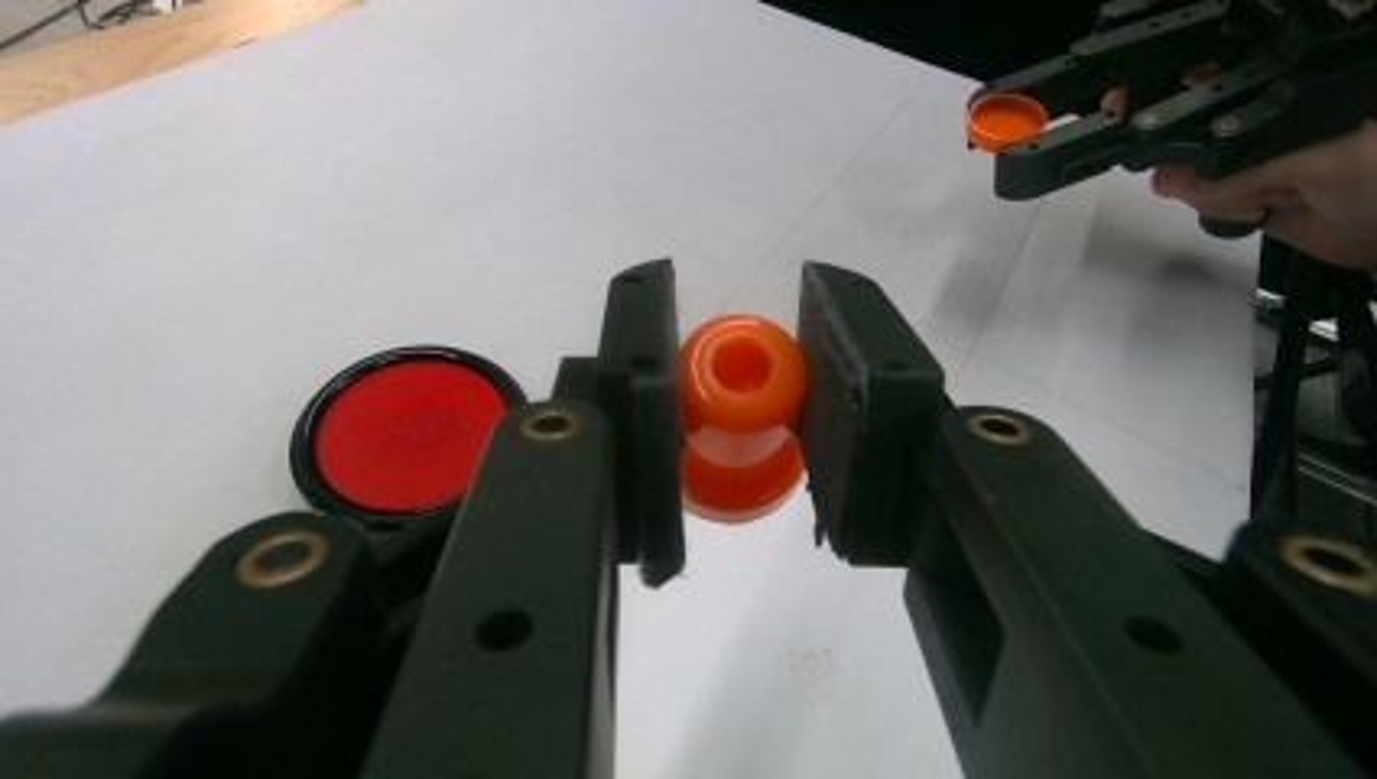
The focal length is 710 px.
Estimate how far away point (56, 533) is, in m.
0.188
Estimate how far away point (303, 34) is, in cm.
37.2
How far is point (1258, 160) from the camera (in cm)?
23.0
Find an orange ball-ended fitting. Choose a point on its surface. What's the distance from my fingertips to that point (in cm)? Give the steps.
Where the fingertips would meet: pixel (719, 359), depth: about 10.8 cm
Orange ball-ended fitting: pixel (742, 371), depth: about 10.4 cm
Ahead = object depth - fingertip depth = 10.4 - 10.8 = -0.4 cm
Right of the fingertips: about 0.3 cm
Down from the fingertips: about 0.2 cm
Distance = sqrt(ahead^2 + right^2 + down^2) = sqrt((-0.4)^2 + 0.3^2 + 0.2^2) = 0.5 cm
